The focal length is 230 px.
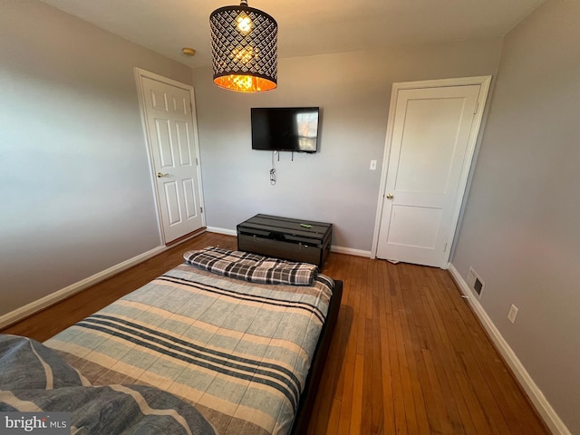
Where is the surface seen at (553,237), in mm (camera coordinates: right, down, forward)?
(1515, 117, 1337)

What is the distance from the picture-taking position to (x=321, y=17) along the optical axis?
190 cm

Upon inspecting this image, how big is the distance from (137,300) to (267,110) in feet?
7.97

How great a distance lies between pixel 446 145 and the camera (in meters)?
2.44

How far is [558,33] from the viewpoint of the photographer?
4.83ft

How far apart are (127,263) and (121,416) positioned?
246 centimetres

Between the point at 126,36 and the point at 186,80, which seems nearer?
the point at 126,36

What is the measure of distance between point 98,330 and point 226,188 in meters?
2.56

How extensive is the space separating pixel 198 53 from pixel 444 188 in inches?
126

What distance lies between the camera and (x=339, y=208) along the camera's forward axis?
2.99 metres

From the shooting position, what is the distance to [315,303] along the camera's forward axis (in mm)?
1432

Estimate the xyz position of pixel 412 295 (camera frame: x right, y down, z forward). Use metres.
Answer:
(1.20, 0.77, 2.27)

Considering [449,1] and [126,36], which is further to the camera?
[126,36]

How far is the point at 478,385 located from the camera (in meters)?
1.43

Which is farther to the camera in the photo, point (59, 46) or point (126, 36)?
point (126, 36)

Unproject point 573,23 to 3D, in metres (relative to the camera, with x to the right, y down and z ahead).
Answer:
(1.67, -1.15, 1.37)

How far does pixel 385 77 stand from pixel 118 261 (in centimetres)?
350

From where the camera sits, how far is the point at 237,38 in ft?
3.57

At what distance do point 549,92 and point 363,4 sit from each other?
1383 mm

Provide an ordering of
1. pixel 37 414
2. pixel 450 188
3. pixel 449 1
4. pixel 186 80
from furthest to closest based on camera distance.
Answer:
pixel 186 80 → pixel 450 188 → pixel 449 1 → pixel 37 414

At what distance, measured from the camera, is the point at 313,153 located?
2.91 metres

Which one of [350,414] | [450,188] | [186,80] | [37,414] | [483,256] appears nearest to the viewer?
[37,414]

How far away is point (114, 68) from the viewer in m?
2.29
